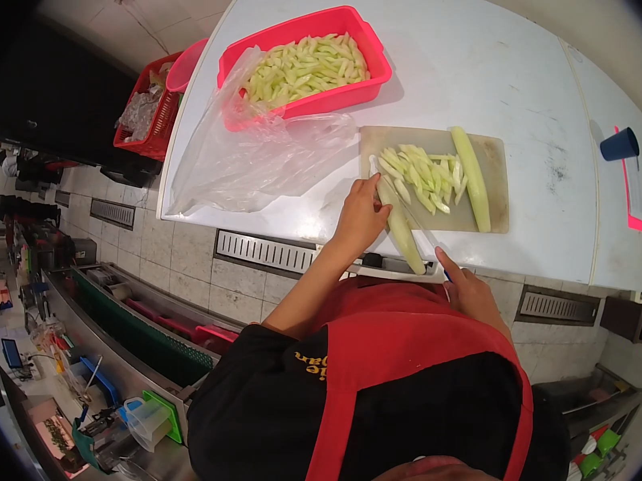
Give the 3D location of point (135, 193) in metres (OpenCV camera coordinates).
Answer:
(-1.661, -0.418, 1.720)

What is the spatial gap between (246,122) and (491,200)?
0.457 meters

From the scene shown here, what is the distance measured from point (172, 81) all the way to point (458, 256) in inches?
47.65

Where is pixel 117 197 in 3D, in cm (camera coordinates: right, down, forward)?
(-197.3, -42.1, 176.6)

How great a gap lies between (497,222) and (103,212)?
9.889 feet

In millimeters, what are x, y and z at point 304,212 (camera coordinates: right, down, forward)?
(-30, -51, 451)

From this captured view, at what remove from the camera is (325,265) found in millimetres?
348

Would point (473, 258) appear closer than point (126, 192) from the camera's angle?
Yes

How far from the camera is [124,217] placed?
177.5cm

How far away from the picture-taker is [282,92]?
39.3 cm

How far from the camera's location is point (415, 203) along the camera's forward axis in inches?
16.08

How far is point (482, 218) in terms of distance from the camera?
0.374m

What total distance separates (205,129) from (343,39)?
1.105ft

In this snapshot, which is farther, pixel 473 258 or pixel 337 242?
pixel 473 258

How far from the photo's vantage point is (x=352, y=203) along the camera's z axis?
14.20 inches

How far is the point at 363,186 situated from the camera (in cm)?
37.7

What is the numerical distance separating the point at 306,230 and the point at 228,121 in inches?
9.61

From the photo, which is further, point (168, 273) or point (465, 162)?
point (168, 273)

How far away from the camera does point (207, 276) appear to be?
155.6 centimetres

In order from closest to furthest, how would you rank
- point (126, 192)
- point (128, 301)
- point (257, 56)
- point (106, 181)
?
point (257, 56)
point (128, 301)
point (126, 192)
point (106, 181)

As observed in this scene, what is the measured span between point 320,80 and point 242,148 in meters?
0.191

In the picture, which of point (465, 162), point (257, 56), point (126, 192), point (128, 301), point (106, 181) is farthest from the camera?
point (106, 181)

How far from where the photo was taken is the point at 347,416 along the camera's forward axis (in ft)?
0.468
